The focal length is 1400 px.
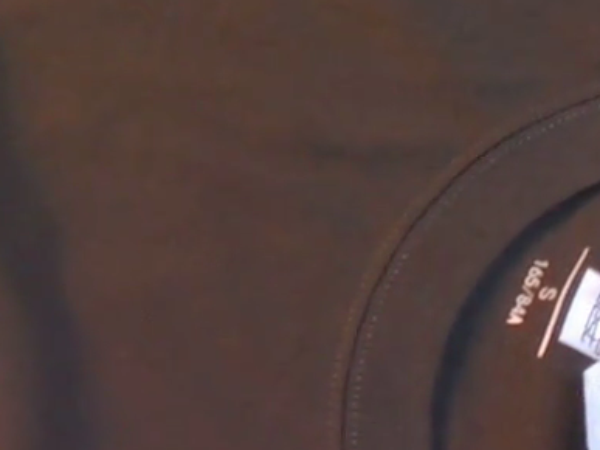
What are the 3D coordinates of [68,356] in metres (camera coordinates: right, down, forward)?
(-0.058, 0.033, 0.358)

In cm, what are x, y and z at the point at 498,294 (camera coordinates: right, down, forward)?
(5.0, 1.7, 35.4)

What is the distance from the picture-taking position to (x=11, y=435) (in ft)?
1.160

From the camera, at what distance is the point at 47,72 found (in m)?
0.381

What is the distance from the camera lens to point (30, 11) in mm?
386

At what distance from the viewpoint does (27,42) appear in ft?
1.257

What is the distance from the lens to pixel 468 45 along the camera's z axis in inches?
14.72

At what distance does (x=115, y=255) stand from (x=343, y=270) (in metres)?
0.059

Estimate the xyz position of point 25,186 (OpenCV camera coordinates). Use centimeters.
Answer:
(-7.2, -1.0, 37.2)

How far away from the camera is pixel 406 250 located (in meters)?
0.359

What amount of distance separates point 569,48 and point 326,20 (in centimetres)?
6.6

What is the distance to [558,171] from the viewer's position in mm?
361

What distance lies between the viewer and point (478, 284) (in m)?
0.355

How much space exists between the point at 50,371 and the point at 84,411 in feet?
0.045

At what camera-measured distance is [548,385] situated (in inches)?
13.58
